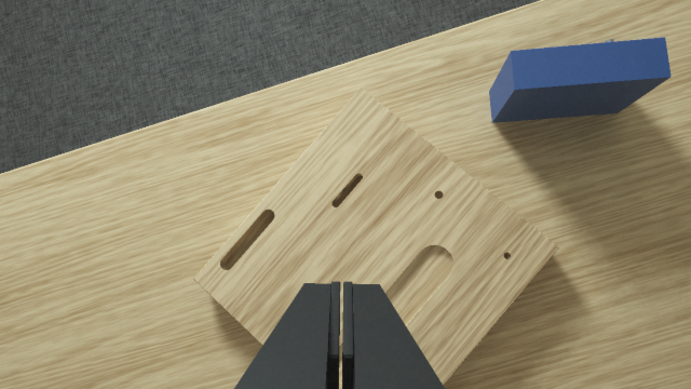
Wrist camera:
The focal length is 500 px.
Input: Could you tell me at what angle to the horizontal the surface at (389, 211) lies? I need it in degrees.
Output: 0
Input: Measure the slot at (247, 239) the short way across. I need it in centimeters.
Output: 1.0
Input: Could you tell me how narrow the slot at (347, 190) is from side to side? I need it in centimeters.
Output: 0.6
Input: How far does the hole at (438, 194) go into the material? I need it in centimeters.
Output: 0.6
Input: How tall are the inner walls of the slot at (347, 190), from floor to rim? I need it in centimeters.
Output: 1.1
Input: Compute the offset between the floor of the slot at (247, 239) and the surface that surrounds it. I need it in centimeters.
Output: 1.3
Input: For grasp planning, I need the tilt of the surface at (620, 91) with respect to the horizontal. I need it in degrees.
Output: 90
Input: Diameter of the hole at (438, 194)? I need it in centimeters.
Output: 0.6
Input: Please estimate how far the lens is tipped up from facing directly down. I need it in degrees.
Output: 10
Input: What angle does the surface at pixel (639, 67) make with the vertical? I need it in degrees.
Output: 90
